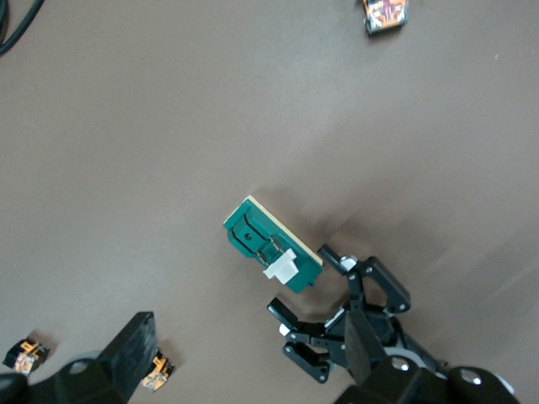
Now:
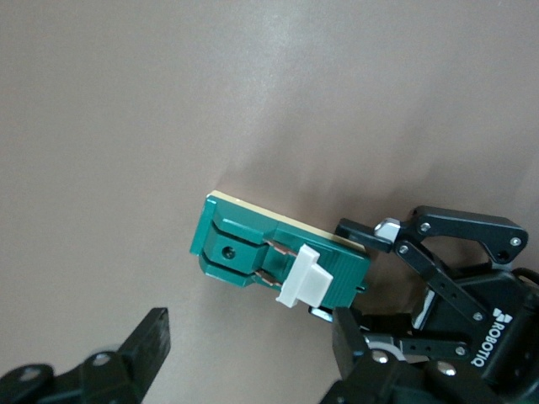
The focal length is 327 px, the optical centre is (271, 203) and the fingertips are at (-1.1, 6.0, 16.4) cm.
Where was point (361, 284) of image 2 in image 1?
[312, 282]
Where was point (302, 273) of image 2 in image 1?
[283, 263]
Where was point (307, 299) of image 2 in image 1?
[280, 278]
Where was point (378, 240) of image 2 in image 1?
[340, 266]
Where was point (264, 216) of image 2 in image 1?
[274, 223]
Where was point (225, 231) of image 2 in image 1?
[250, 224]
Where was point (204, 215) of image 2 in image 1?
[239, 208]
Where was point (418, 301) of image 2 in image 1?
[334, 311]
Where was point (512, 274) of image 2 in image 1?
[389, 318]
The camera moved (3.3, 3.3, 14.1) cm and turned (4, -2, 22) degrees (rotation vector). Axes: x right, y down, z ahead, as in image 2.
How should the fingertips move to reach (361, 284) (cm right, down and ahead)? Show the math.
In image 1: (312, 282)
Lens distortion: small
With the camera's turn undone = (312, 282) rotated by (-4, 2, -22) degrees = (356, 283)
Disparity in x = 356 - 361 = -5 px, too small to triangulate
Estimated depth ≈ 22.1 cm
Right of the camera = (x - centre x) × depth / focal length = (361 - 271) × 22.1 / 327 = 6.1 cm
Down from the camera = (y - centre y) × depth / focal length = (284 - 203) × 22.1 / 327 = 5.5 cm
From the fingertips = (right, down, depth) - fingertips = (6.1, 5.5, 22.1) - (-1.1, 6.0, 16.4) = (7.2, -0.5, 5.7) cm
If I closed now, would that point be between the fingertips? no
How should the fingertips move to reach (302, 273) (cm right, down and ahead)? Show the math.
In image 1: (283, 263)
Lens distortion: small
With the camera's turn undone = (283, 263) rotated by (-4, 2, -22) degrees = (321, 275)
Disparity in x = 321 - 302 = 19 px
Pixels from centre = 321 - 271 = 50 px
Depth = (focal length × move right - pixels from centre × move ahead) / disparity = (327 × 3.3 - 50 × 14.1) / 19 = (1079.1 - 705) / 19 = 374.1 / 19 = 19.7 cm
Right of the camera = (x - centre x) × depth / focal length = (302 - 271) × 19.7 / 327 = 1.9 cm
Down from the camera = (y - centre y) × depth / focal length = (273 - 203) × 19.7 / 327 = 4.2 cm
From the fingertips = (right, down, depth) - fingertips = (1.9, 4.2, 19.7) - (-1.1, 6.0, 16.4) = (3.0, -1.8, 3.3) cm
If I closed now, would that point be between the fingertips? no
